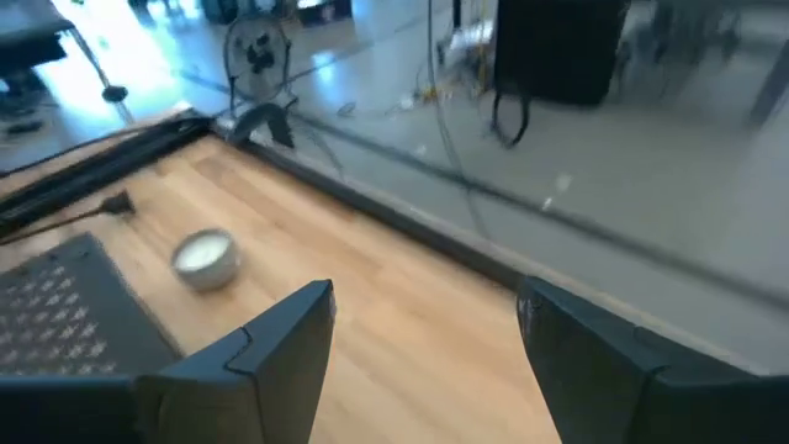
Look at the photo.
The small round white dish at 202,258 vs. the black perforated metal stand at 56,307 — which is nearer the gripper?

The black perforated metal stand

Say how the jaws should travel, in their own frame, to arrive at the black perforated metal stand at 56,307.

19.6 cm left, 6.4 cm down, 9.2 cm forward

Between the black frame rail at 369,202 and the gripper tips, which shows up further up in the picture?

The black frame rail at 369,202

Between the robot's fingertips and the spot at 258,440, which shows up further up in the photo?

The robot's fingertips

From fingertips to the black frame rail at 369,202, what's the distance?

35.3 cm

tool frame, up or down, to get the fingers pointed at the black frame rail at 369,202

Down

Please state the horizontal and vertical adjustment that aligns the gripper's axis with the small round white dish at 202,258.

19.8 cm left, 11.3 cm down

